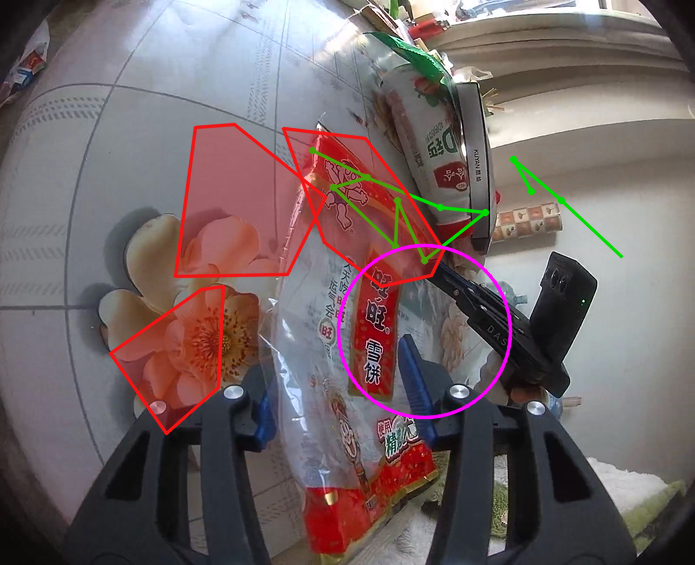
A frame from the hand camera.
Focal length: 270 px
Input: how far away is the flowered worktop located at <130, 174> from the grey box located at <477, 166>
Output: The actual distance between the grey box located at <477, 166> and the flowered worktop located at <130, 174> is close to 0.299 m.
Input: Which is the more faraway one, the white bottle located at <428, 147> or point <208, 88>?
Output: Of the pair the white bottle located at <428, 147> and point <208, 88>, the one farther out is the white bottle located at <428, 147>.
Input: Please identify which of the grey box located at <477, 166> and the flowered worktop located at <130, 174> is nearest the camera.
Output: Checking the grey box located at <477, 166> against the flowered worktop located at <130, 174>, the one with less depth is the flowered worktop.
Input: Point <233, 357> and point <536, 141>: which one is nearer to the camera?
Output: Of point <536, 141> and point <233, 357>, the one nearer the lens is point <233, 357>.
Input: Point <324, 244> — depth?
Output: Point <324, 244> lies at roughly 0.152 m from the camera.
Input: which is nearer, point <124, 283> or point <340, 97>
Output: Comparing how far point <124, 283> and point <340, 97> are from the camera, the nearer is point <124, 283>.
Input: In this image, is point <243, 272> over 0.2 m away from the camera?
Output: No
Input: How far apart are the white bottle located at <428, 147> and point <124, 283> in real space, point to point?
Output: A string stretched from the white bottle located at <428, 147> to point <124, 283> would measure 0.265 m.
